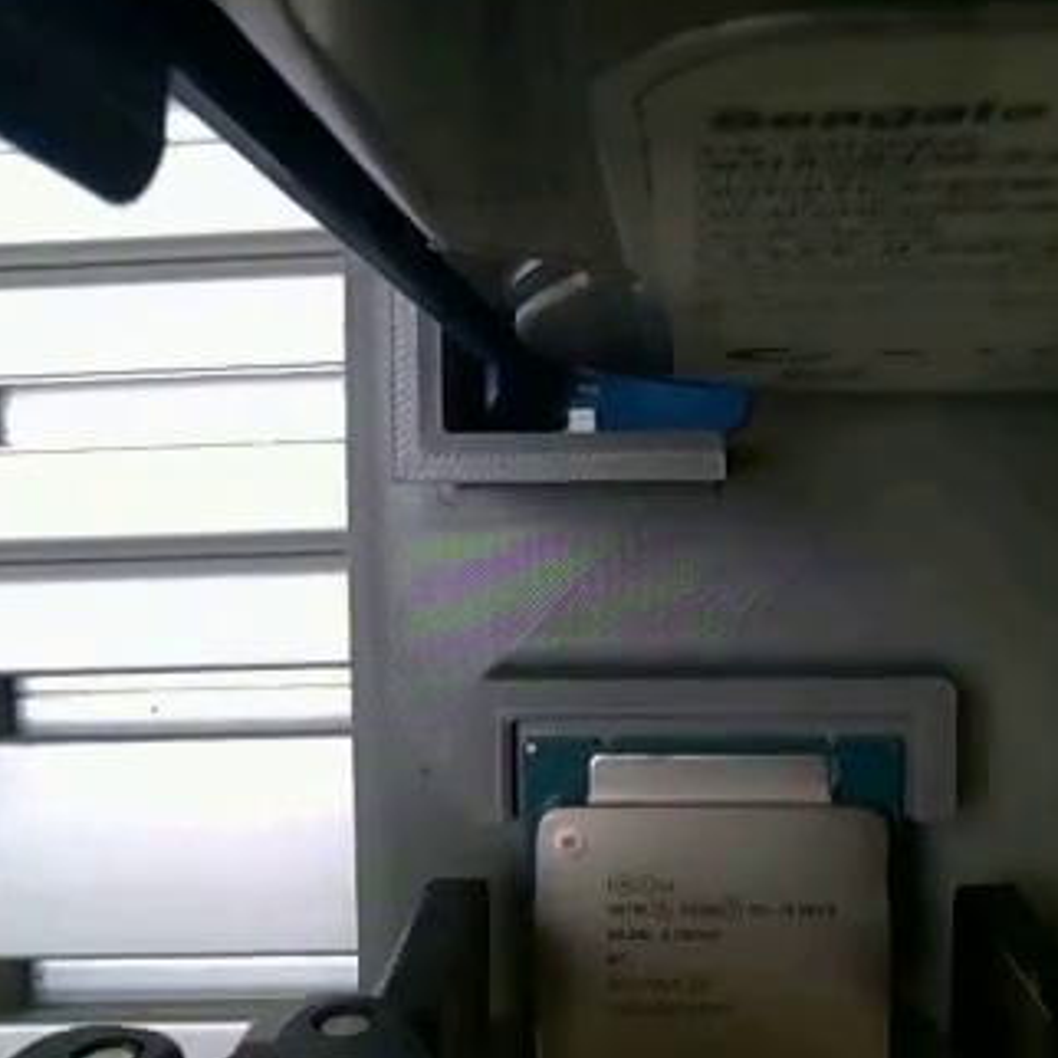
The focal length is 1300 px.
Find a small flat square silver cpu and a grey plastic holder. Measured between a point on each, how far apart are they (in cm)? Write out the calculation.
Small flat square silver cpu: pixel (711, 961), depth ≈ 15.1 cm
Grey plastic holder: pixel (928, 737), depth ≈ 15.2 cm
Difference in the image plane ≈ 3.6 cm
Depth difference = 15.2 - 15.1 = 0.1 cm
Total distance = sqrt(difference in the image plane^2 + depth difference^2) = sqrt(3.6^2 + 0.1^2) = 3.6 cm
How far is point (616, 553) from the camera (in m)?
0.164
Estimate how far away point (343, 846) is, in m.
0.173
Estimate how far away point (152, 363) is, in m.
0.172
